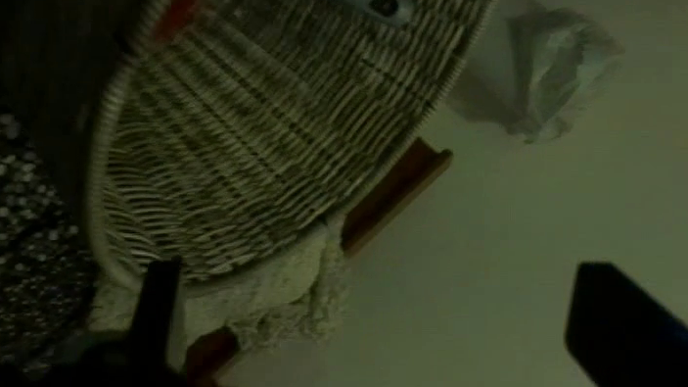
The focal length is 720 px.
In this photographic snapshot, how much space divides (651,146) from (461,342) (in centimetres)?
52.3

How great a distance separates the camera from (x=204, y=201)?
0.472 m

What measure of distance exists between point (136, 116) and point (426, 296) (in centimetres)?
100.1

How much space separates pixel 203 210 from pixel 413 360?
0.988 meters

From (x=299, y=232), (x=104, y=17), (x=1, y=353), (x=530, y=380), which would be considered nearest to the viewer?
(x=104, y=17)

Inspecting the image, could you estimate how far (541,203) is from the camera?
1468 millimetres

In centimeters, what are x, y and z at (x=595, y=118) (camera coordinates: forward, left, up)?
(150.6, -48.6, 14.8)

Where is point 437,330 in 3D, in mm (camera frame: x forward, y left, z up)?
(1398, -173, -260)

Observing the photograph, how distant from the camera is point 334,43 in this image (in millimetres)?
513

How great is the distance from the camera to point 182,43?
1.780 ft

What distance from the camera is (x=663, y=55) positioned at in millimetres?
1515

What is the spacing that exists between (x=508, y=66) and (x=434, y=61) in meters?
1.039

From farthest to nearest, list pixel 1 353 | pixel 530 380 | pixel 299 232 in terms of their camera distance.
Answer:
pixel 530 380, pixel 1 353, pixel 299 232

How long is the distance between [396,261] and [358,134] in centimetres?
94.6

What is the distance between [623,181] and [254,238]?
115.5 cm

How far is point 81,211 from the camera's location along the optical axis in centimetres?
29.1

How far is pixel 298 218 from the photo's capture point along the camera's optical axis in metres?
0.483

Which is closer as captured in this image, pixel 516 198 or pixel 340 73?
pixel 340 73

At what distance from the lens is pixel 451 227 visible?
1.455 m

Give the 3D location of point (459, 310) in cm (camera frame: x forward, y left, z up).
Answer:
(140.9, -21.4, -22.2)

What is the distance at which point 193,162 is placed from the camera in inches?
19.14

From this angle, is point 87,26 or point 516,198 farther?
point 516,198

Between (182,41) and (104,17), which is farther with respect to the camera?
(182,41)
